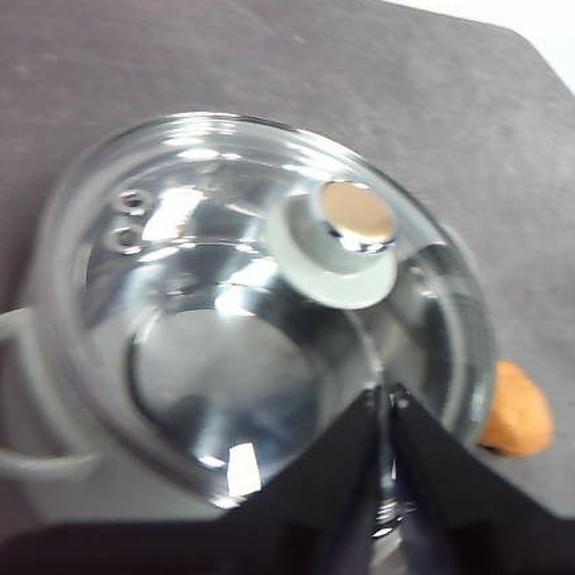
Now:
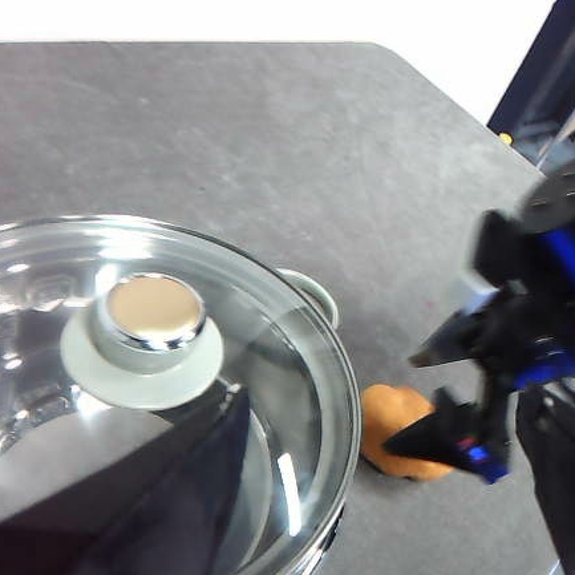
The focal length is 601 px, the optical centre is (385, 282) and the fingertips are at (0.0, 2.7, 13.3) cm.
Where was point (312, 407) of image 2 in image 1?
[437, 351]
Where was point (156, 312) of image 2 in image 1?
[358, 215]
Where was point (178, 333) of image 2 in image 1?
[371, 240]
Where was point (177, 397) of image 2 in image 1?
[347, 300]
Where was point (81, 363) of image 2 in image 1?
[278, 246]
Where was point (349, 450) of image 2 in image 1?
[478, 398]
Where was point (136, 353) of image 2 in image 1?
[330, 247]
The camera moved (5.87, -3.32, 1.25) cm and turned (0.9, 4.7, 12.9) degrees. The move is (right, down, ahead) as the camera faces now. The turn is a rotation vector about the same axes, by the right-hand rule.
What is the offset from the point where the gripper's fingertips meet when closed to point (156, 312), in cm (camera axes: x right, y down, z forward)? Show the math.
Same point in image 1: (358, 215)
Lens distortion: small
Corrected for the turn = (358, 215) rotated by (-0.9, -4.7, -12.9) degrees = (295, 237)
Parallax in x = 295 - 156 = 139 px
Pixels from centre = 295 - 385 = -90 px
Depth = (focal length * move right - pixels from centre * move ahead) / parallax = (601 * 5.87 - (-90) * 1.25) / 139 = (3527.87 - (-112.5)) / 139 = 3640.37 / 139 = 26.2 cm
Right of the camera = (x - centre x) * depth / focal length = (156 - 385) * 26.2 / 601 = -10.0 cm
Down from the camera = (y - centre y) * depth / focal length = (312 - 282) * 26.2 / 601 = 1.3 cm
From the fingertips = (right, down, depth) - fingertips = (-10.0, 1.3, 26.2) - (0.0, 2.7, 13.3) = (-10.0, -1.4, 12.9) cm
Would the fingertips close on that exact spot? no
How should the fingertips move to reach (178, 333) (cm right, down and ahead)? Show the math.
Same point in image 1: (371, 240)
Lens distortion: small
Corrected for the turn = (371, 240) rotated by (-0.9, -4.7, -12.9) degrees = (314, 259)
Parallax in x = 314 - 178 = 136 px
Pixels from centre = 314 - 385 = -71 px
Depth = (focal length * move right - pixels from centre * move ahead) / parallax = (601 * 5.87 - (-71) * 1.25) / 136 = (3527.87 - (-88.75)) / 136 = 3616.62 / 136 = 26.6 cm
Right of the camera = (x - centre x) * depth / focal length = (178 - 385) * 26.6 / 601 = -9.2 cm
Down from the camera = (y - centre y) * depth / focal length = (333 - 282) * 26.6 / 601 = 2.3 cm
From the fingertips = (right, down, depth) - fingertips = (-9.2, 2.3, 26.6) - (0.0, 2.7, 13.3) = (-9.2, -0.4, 13.3) cm
Would the fingertips close on that exact spot? no
